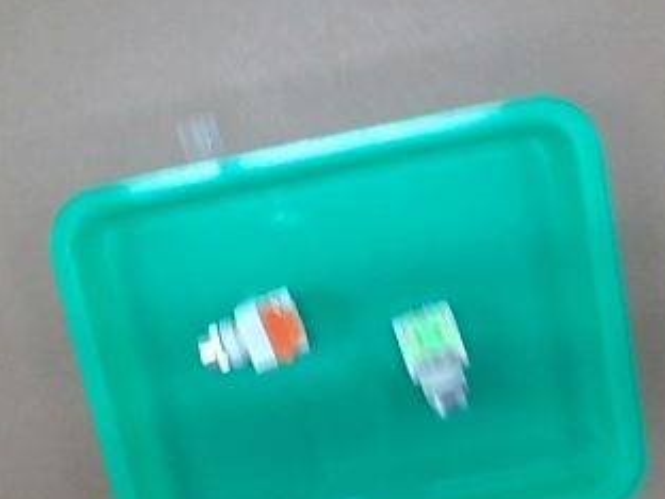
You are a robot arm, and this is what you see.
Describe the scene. A green tray with rounded corners sits on a plain greyish-brown surface. Inside it are two small whitish and grey objects, one with an orange patch and one with a bright green patch. The picture is somewhat blurry.
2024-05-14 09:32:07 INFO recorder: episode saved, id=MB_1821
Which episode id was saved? MB_1821
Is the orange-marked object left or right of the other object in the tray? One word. Left
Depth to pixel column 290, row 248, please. 520 mm.
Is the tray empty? No, the tray has two small objects in it.
